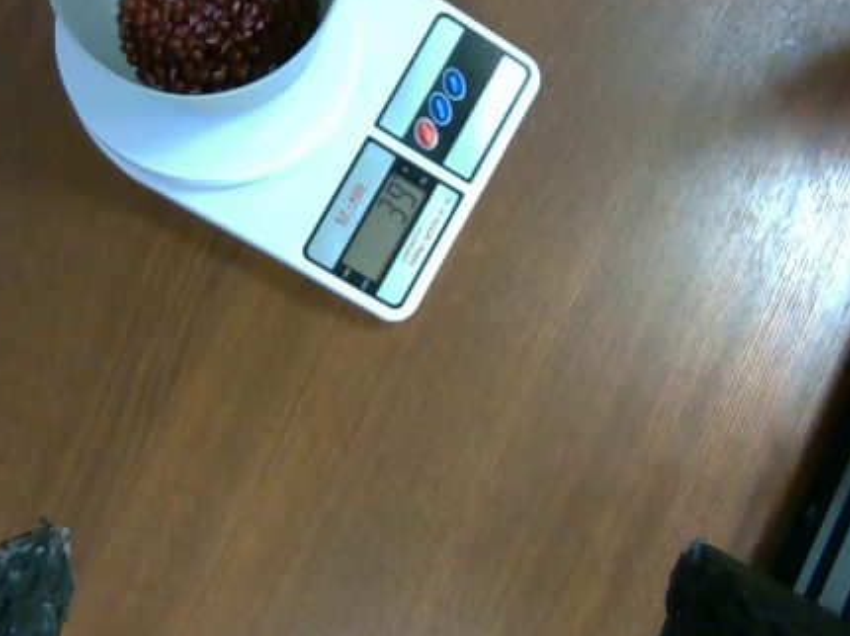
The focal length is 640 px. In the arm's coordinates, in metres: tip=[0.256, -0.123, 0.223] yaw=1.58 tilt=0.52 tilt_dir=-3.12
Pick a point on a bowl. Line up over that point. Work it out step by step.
Bowl: pixel (91, 18)
Going straight down, the gripper lands at: (382, 442)
Error right in the image: about -0.125 m
Error up in the image: about 0.184 m
Image right, in the arm's axes = (cos(yaw), sin(yaw)) = (cos(1.58), sin(1.58)) = (-0.009, 1.000)
Image up, in the arm's axes = (-sin(yaw), cos(yaw)) = (-1.000, -0.009)
Move = error right * image right + error up * image up = -0.125 * (-0.009, 1.000) + 0.184 * (-1.000, -0.009) = (-0.183, -0.127) m
Target = tip + move = (0.256, -0.123) + (-0.183, -0.127) = (0.073, -0.250) m
Length of the move = sqrt((-0.183)^2 + (-0.127)^2) = 0.223 m
Lined up already (within 0.02 m)? 0.223 >= 0.02, so no
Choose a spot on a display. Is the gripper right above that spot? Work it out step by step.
Display: pixel (394, 210)
Going straight down, the gripper lands at: (382, 442)
Error right in the image: about 0.005 m
Error up in the image: about 0.115 m
Image right, in the arm's axes = (cos(yaw), sin(yaw)) = (cos(1.58), sin(1.58)) = (-0.009, 1.000)
Image up, in the arm's axes = (-sin(yaw), cos(yaw)) = (-1.000, -0.009)
Move = error right * image right + error up * image up = 0.005 * (-0.009, 1.000) + 0.115 * (-1.000, -0.009) = (-0.115, 0.004) m
Target = tip + move = (0.256, -0.123) + (-0.115, 0.004) = (0.141, -0.119) m
Length of the move = sqrt((-0.115)^2 + 0.004^2) = 0.115 m
Lined up (within 0.02 m)? 0.115 >= 0.02, so no
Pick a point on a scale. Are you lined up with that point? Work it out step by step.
Scale: pixel (337, 174)
Going straight down, the gripper lands at: (382, 442)
Error right in the image: about -0.023 m
Error up in the image: about 0.131 m
Image right, in the arm's axes = (cos(yaw), sin(yaw)) = (cos(1.58), sin(1.58)) = (-0.009, 1.000)
Image up, in the arm's axes = (-sin(yaw), cos(yaw)) = (-1.000, -0.009)
Move = error right * image right + error up * image up = -0.023 * (-0.009, 1.000) + 0.131 * (-1.000, -0.009) = (-0.131, -0.024) m
Target = tip + move = (0.256, -0.123) + (-0.131, -0.024) = (0.125, -0.147) m
Length of the move = sqrt((-0.131)^2 + (-0.024)^2) = 0.133 m
Lined up (within 0.02 m)? 0.133 >= 0.02, so no
